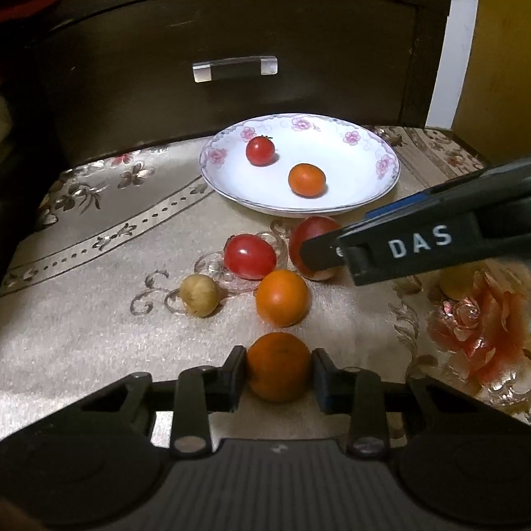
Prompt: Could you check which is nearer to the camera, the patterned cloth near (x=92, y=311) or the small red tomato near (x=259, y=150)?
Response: the patterned cloth

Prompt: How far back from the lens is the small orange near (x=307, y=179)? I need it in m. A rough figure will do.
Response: 0.24 m

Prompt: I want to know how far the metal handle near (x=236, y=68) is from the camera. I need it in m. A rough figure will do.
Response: 0.26 m

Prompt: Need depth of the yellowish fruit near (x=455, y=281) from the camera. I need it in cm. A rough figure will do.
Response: 19 cm

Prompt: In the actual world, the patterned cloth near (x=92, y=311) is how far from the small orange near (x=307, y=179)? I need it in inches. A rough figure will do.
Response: 8 in

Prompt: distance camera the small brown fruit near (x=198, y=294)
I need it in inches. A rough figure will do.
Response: 7 in

